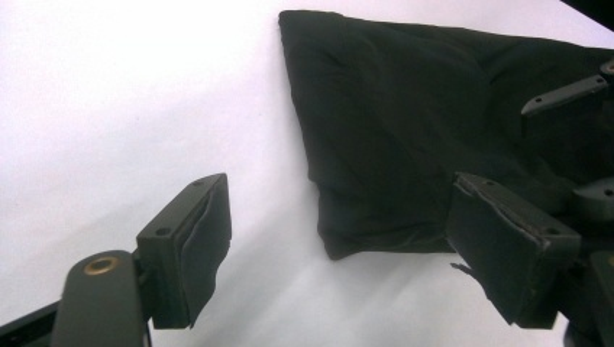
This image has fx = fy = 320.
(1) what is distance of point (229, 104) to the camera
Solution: 7.0 in
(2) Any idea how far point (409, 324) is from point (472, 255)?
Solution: 2.6 in
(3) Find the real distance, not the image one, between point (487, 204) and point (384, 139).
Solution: 4.3 in
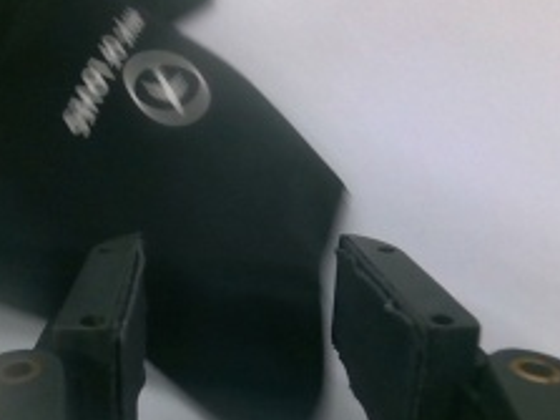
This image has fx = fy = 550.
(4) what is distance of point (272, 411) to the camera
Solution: 4.1 in
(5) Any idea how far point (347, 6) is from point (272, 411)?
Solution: 6.7 in
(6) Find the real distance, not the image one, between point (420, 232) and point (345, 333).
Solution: 2.8 in
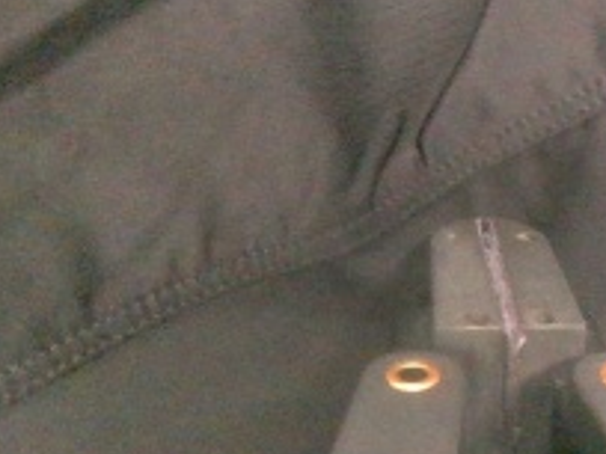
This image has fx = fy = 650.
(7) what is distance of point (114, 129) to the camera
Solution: 4.5 in
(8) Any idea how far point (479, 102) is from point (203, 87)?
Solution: 1.9 in
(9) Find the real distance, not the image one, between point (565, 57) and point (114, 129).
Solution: 3.2 in
